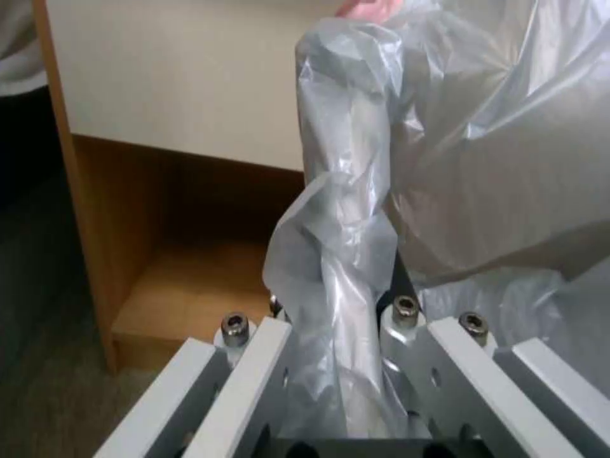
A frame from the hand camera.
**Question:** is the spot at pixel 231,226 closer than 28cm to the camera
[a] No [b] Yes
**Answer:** [a] No

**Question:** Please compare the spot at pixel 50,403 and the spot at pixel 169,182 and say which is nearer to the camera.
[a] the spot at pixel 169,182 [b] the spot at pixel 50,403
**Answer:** [b] the spot at pixel 50,403

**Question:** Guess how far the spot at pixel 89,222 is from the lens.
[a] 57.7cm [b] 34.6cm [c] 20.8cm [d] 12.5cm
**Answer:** [b] 34.6cm

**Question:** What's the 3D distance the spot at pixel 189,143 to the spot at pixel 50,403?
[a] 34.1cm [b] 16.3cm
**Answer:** [a] 34.1cm

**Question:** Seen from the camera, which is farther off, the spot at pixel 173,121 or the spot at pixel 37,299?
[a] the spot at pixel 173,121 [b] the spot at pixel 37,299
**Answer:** [b] the spot at pixel 37,299

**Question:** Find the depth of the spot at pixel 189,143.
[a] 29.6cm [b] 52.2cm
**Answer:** [a] 29.6cm

